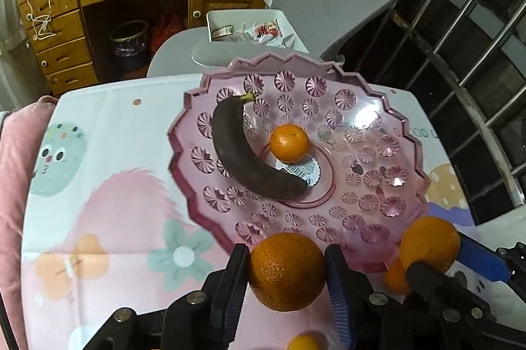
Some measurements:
| the blackened banana z distance from camera (inches) | 9.7 |
| the small orange at 288,141 measured width (inches) | 1.7 |
